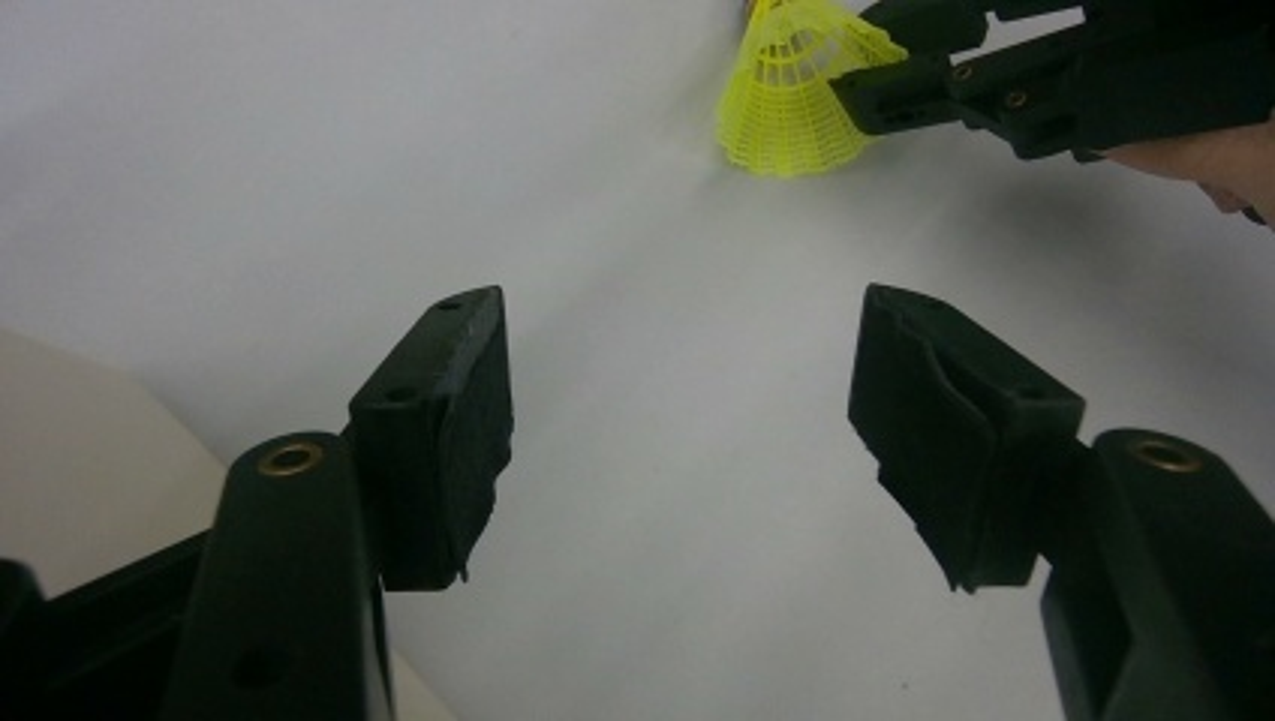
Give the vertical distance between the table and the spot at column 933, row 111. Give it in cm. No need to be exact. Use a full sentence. The spot at column 933, row 111 is 5 cm above the table.
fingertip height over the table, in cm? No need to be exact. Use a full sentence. To bring its tips level with the table, the hand must descend 11 cm.
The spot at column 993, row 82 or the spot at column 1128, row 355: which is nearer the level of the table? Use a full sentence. Of the spot at column 993, row 82 and the spot at column 1128, row 355, the spot at column 1128, row 355 is lower.
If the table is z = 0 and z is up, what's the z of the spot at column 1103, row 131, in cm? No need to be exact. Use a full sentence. Relative to the table, the height of the spot at column 1103, row 131 is 9 cm.
